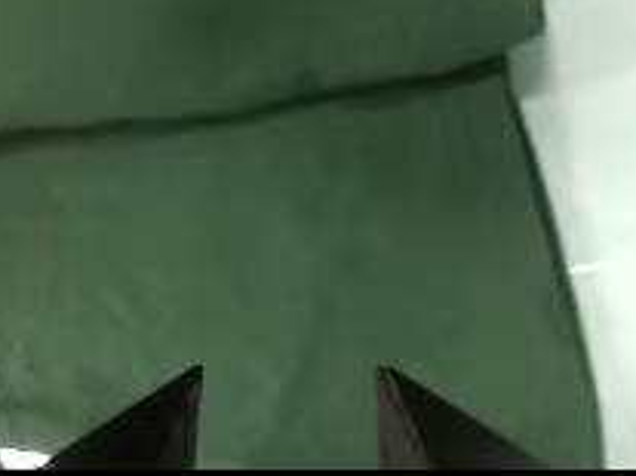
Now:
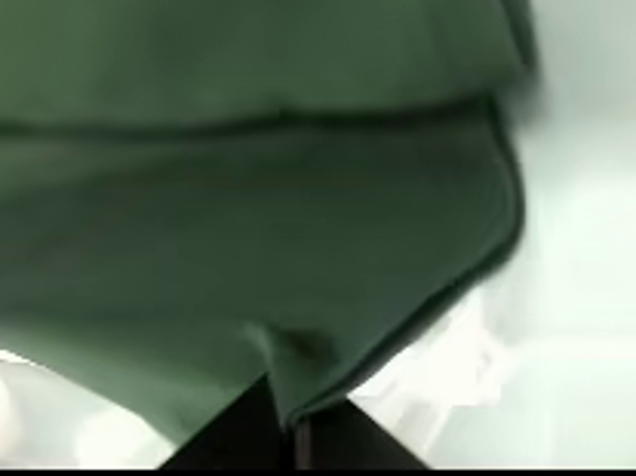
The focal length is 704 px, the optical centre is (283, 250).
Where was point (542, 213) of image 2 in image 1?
[541, 133]
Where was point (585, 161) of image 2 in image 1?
[579, 71]
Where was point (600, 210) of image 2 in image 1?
[597, 120]
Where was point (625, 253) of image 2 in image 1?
[623, 161]
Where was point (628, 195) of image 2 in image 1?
[622, 100]
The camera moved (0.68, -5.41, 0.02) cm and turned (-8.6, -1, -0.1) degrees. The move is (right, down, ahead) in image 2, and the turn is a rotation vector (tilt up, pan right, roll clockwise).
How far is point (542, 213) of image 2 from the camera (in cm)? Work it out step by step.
Match in image 1: (541, 133)
Lens distortion: small
With the camera's turn undone = (541, 133) rotated by (8.6, 1, 0.1) degrees = (565, 20)
Disparity in y = 20 − 213 = -193 px
Pixels from centre = 20 − 250 = -230 px
Depth = (focal length × move down − pixels from centre × move ahead) ÷ disparity = (704 × (-5.41) − (-230) × 0.02) ÷ (-193) = (-3808.64 − (-4.6)) ÷ (-193) = -3804.04 ÷ (-193) = 19.7 cm
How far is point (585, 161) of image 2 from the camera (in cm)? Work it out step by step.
Match in image 1: (579, 71)
Lens distortion: small
With the camera's turn undone = (579, 71) rotated by (8.6, 1, 0.1) degrees = (610, -48)
Disparity in y = -48 − 161 = -209 px
Pixels from centre = -48 − 250 = -298 px
Depth = (focal length × move down − pixels from centre × move ahead) ÷ disparity = (704 × (-5.41) − (-298) × 0.02) ÷ (-209) = (-3808.64 − (-5.96)) ÷ (-209) = -3802.68 ÷ (-209) = 18.2 cm
